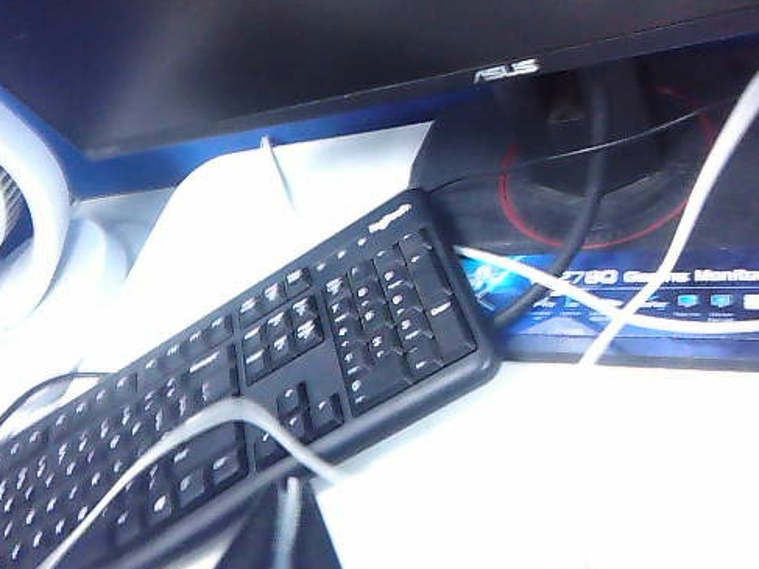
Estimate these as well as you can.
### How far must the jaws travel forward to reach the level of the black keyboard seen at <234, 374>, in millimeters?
around 259 mm

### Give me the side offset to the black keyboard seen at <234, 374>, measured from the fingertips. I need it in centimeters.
left: 7.0 cm

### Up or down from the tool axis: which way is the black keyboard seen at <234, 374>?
down

